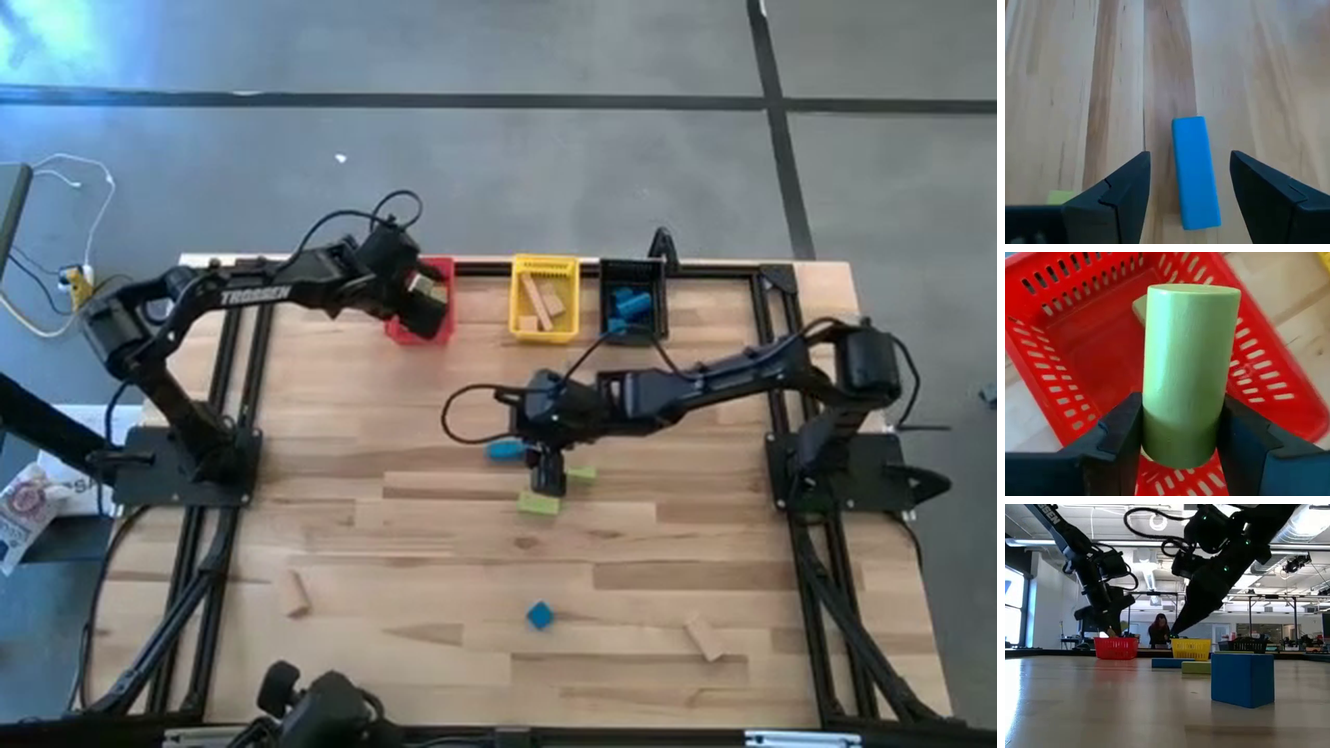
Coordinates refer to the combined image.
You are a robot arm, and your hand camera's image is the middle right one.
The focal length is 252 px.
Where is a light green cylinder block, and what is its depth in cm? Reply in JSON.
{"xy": [1188, 342], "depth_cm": 7.4}
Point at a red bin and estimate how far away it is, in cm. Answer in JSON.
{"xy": [1053, 336], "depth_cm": 16.7}
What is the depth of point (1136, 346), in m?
0.173
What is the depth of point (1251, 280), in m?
0.193
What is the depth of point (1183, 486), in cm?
13.5
